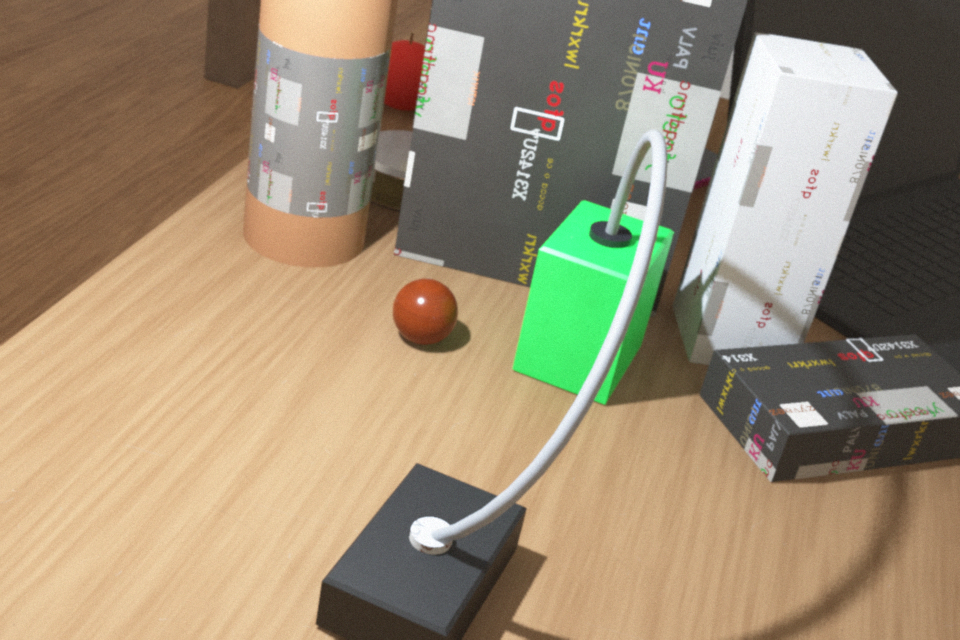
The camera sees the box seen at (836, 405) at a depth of 75.8 centimetres.
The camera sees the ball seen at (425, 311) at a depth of 77.7 centimetres.
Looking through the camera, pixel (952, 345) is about 90.3 centimetres away.
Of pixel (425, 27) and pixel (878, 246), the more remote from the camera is pixel (425, 27).
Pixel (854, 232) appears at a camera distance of 103.9 centimetres.
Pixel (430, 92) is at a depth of 82.9 centimetres.
